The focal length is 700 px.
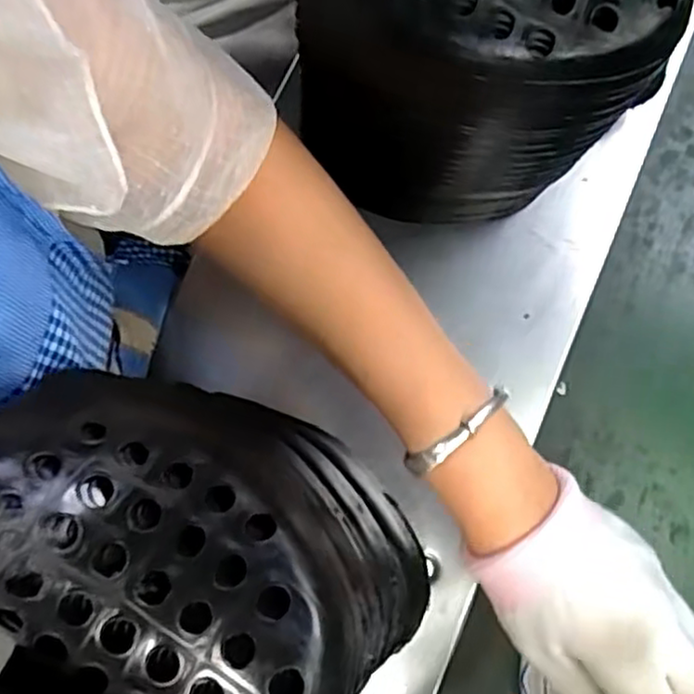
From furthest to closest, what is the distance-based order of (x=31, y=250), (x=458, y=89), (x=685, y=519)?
(x=685, y=519) → (x=458, y=89) → (x=31, y=250)

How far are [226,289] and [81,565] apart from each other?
31.1cm

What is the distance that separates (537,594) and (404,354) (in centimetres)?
11.4

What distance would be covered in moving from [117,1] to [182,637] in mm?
204

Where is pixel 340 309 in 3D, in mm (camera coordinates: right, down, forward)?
(-1, -18, 306)

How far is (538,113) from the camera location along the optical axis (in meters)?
0.281

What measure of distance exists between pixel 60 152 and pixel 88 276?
0.321ft

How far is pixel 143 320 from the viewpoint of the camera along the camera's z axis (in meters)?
0.419

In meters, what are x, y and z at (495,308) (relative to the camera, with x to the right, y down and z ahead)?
(0.095, -0.026, 0.430)

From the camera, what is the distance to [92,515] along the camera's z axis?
0.226 meters

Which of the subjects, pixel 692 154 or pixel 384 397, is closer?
pixel 384 397

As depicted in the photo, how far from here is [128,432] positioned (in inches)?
9.78

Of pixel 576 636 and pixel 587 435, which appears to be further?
pixel 587 435

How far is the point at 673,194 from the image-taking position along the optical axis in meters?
0.450

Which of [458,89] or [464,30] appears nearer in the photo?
[464,30]

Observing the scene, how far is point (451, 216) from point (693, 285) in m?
0.172

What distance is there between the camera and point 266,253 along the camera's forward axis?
1.001 ft

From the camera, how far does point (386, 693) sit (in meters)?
0.403

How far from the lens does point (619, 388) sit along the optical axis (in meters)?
0.435

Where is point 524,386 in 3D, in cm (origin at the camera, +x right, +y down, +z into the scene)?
(11.3, 2.3, 43.0)

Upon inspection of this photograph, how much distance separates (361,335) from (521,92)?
0.397ft

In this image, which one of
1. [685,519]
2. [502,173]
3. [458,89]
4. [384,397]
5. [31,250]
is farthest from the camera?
[685,519]

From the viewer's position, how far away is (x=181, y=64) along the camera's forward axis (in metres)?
0.262
